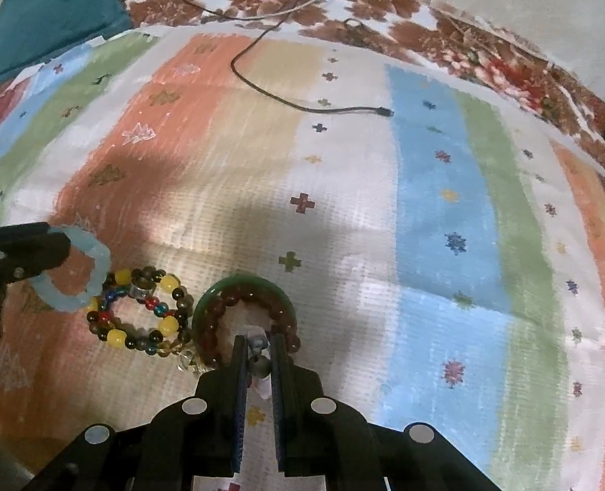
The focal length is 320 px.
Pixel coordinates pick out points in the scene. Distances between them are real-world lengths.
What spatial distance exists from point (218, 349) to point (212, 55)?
0.408m

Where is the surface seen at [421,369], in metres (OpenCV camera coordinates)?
(0.088, 0.086, 0.202)

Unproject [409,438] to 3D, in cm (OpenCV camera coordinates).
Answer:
(2.7, 4.5, 6.2)

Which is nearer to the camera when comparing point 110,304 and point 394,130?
point 110,304

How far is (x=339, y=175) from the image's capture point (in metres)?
0.286

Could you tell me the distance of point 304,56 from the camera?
41.0cm

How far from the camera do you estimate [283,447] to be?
66mm

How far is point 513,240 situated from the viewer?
28.1cm

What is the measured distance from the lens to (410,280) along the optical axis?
236 millimetres

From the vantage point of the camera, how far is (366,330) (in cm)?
21.1

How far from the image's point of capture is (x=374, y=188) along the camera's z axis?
28.4cm

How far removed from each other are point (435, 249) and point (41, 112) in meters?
0.537

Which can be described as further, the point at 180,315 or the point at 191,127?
the point at 191,127

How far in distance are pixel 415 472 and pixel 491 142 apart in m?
0.453

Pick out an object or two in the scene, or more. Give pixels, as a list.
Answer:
- green bangle (243,288)
- dark red bead bracelet (213,330)
- pale white bead bracelet (260,364)

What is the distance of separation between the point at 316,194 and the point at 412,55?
422 millimetres

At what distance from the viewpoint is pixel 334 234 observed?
25.0 centimetres

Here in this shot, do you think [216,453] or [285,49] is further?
[285,49]
